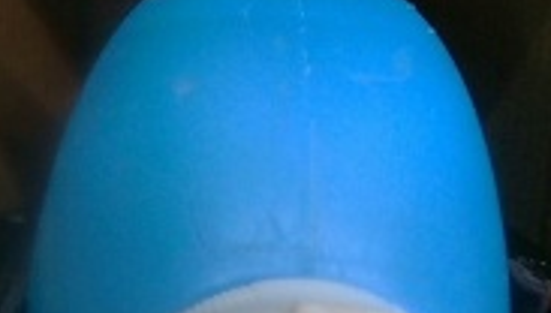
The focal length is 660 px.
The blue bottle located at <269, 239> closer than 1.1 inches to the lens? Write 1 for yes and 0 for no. 0
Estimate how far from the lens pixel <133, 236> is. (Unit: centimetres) Close to 6.6 centimetres.
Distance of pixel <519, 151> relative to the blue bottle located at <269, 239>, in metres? I get 0.063 metres.
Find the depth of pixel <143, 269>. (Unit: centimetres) About 6.5 centimetres from the camera.
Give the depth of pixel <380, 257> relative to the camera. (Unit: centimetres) About 6.9 centimetres from the camera.
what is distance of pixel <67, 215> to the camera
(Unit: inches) I'd say 2.8 inches.
